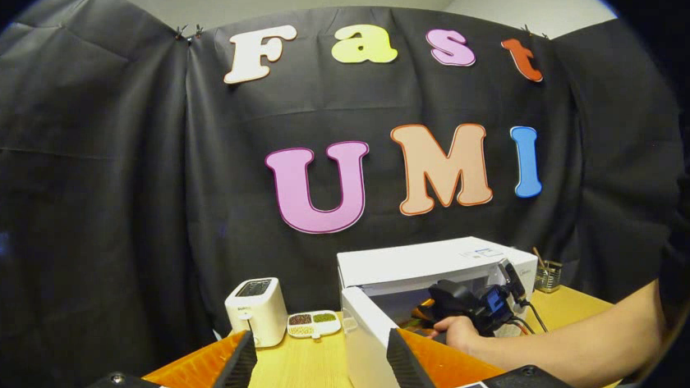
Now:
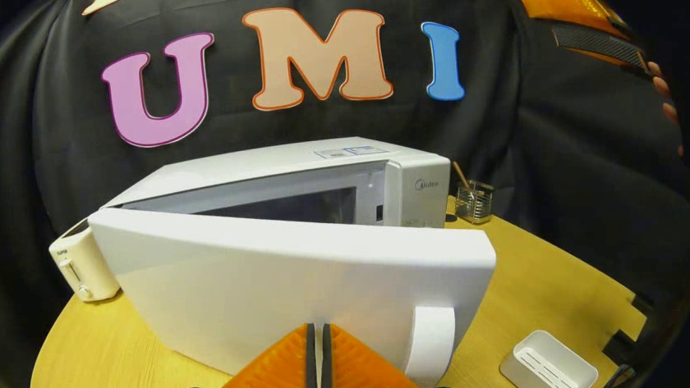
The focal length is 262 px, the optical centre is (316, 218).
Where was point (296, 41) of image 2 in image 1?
[429, 157]
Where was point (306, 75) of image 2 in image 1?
[436, 186]
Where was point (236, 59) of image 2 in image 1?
[385, 169]
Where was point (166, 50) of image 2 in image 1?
[328, 152]
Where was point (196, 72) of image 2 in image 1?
[356, 177]
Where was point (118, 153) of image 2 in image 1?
[277, 231]
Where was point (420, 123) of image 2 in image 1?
[511, 218]
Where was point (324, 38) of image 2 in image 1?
[447, 154]
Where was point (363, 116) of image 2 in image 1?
[472, 216]
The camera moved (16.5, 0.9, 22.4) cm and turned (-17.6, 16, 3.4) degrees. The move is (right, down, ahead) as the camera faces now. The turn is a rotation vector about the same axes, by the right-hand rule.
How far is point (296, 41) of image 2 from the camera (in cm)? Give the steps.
Same point in image 1: (429, 157)
Lens distortion: too large to triangulate
Depth by eye ≈ 47.2 cm
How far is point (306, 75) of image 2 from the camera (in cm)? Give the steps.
Same point in image 1: (436, 186)
Lens distortion: too large to triangulate
Depth by eye ≈ 51.5 cm
